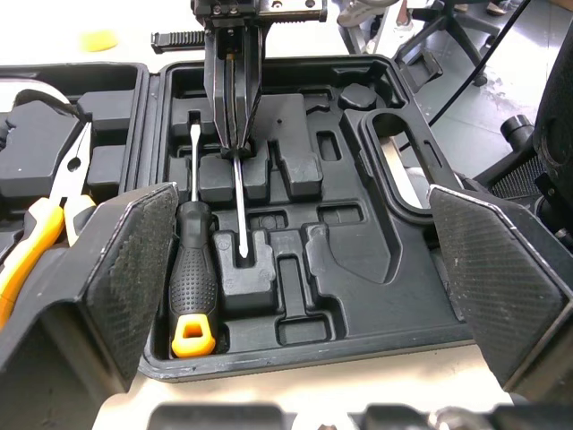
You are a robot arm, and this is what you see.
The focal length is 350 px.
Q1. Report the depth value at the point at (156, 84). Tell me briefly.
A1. In this image, the depth of the point at (156, 84) is roughly 25.6 cm.

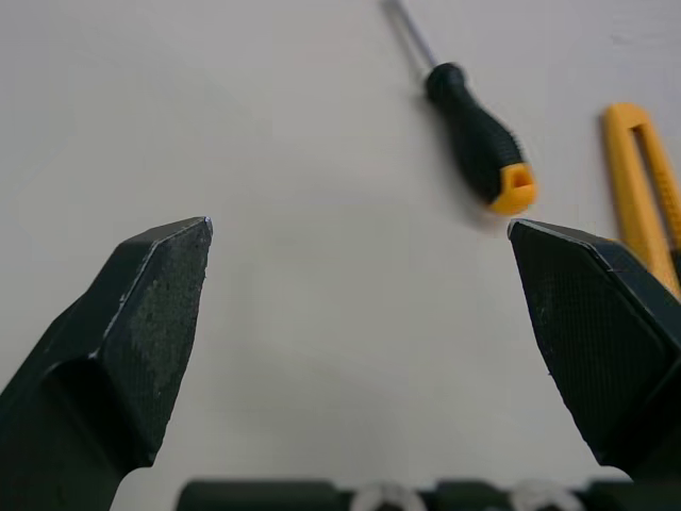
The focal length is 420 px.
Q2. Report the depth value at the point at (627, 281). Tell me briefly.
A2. In this image, the depth of the point at (627, 281) is roughly 6.3 cm.

